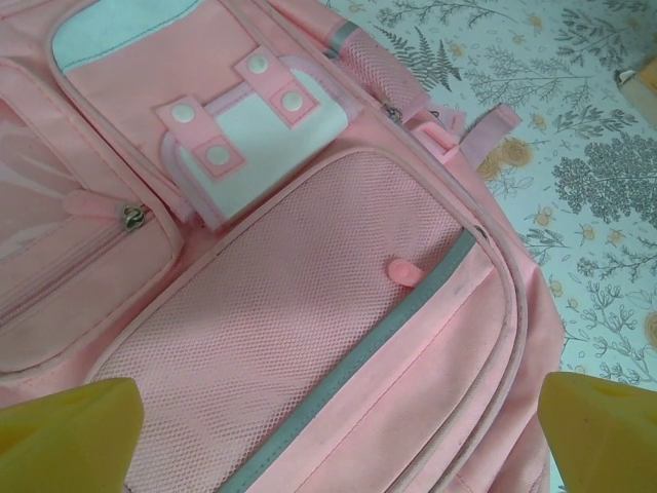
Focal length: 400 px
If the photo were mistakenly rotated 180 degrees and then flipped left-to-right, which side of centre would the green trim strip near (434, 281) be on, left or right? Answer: Right
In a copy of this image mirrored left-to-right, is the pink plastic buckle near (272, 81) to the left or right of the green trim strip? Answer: Right
